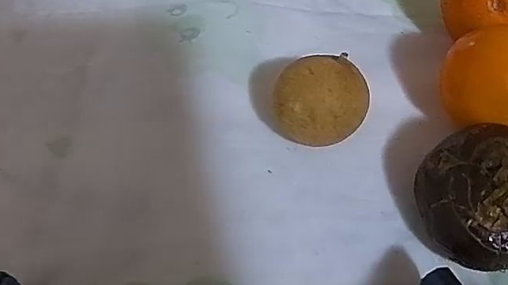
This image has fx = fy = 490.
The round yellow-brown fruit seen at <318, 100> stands 0.02 metres high.
